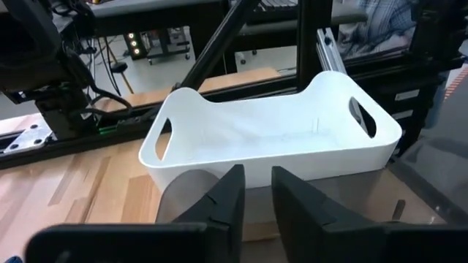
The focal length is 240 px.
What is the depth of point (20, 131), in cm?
37.1
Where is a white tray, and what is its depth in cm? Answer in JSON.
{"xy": [270, 146], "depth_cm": 29.0}
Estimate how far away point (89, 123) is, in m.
0.340
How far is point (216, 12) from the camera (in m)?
0.579
